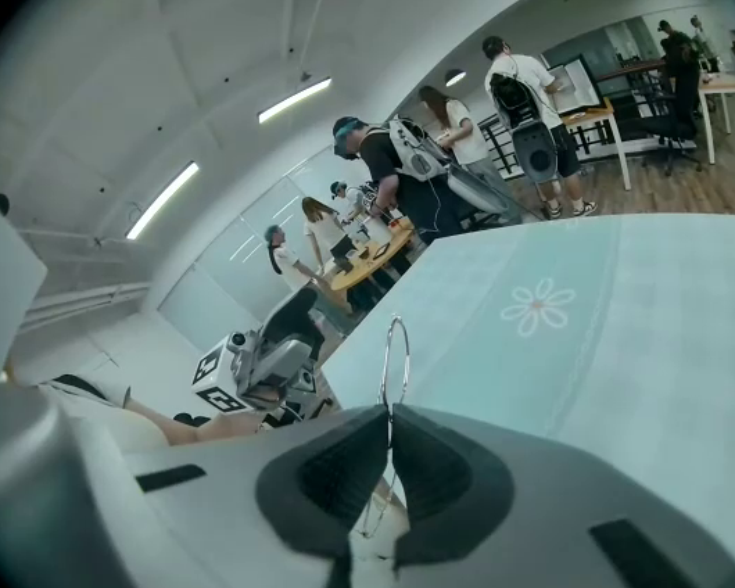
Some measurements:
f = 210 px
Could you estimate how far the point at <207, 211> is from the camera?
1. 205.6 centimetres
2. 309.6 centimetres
2

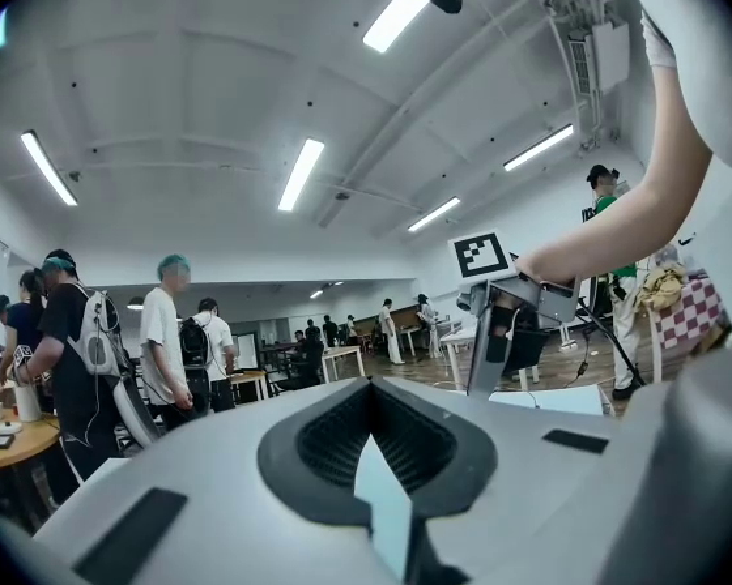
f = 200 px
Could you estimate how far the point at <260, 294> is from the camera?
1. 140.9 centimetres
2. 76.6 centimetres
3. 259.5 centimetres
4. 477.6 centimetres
4

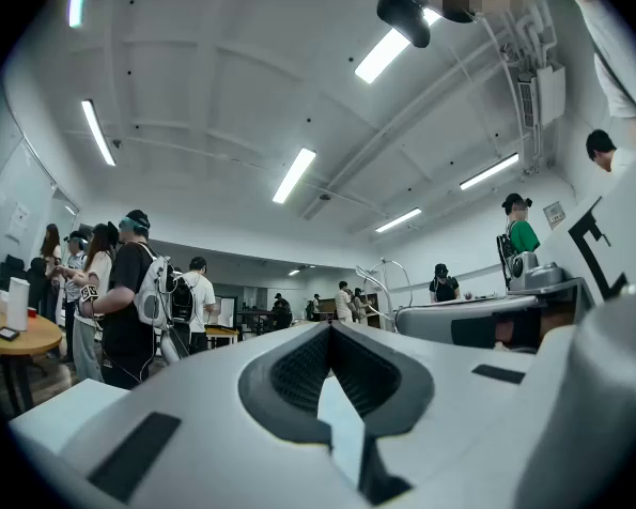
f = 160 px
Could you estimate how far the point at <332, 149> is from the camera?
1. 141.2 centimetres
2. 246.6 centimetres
2

